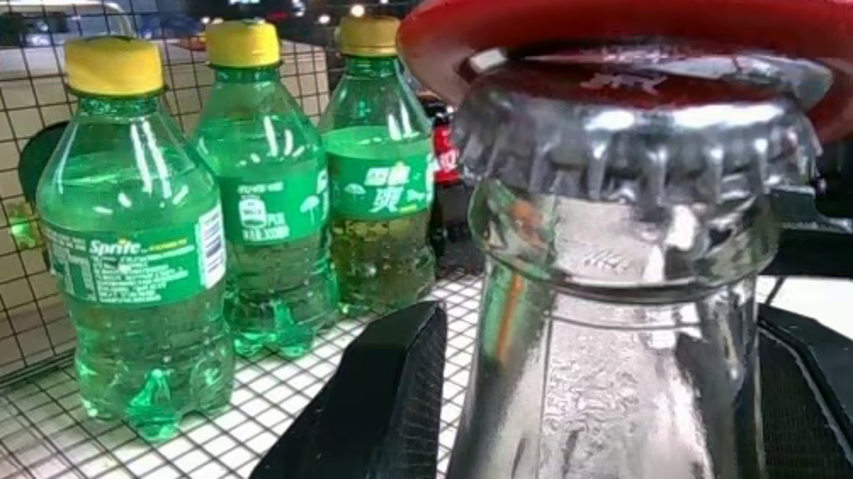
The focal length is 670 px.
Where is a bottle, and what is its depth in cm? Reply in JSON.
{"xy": [129, 214], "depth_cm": 24.8}
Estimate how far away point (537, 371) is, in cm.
7.5
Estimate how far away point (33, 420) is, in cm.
29.5
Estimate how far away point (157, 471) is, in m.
0.272
